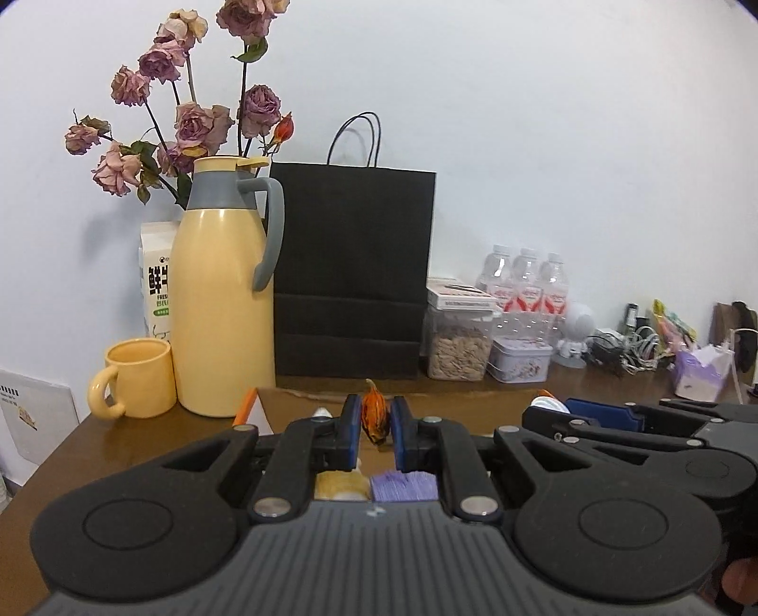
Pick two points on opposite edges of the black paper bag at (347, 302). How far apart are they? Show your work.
True size ~ 32.2 cm
Edge pixels: (345, 377), (353, 167)
Apparent size = sqrt((353 - 345)**2 + (377 - 167)**2) = 210 px
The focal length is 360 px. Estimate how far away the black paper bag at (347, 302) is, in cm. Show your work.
Distance = focal length * true size / apparent size = 360 * 32.2 / 210 = 55.2 cm
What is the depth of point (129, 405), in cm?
34.9
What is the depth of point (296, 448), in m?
0.08
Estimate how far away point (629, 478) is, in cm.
5.7
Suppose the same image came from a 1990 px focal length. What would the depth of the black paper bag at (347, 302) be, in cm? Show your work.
Distance = focal length * true size / apparent size = 1990 * 32.2 / 210 = 305.1 cm
